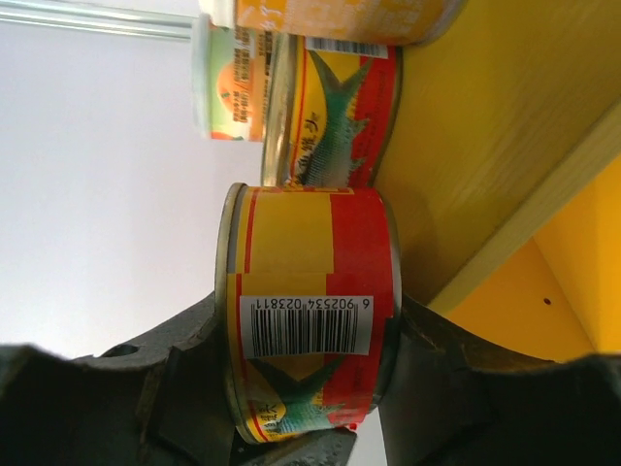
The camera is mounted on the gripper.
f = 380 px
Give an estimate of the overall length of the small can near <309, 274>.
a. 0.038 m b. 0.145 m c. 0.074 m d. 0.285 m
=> c.
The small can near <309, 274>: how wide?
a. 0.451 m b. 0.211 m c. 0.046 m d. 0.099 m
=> c.
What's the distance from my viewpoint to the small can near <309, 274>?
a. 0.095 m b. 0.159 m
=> a.
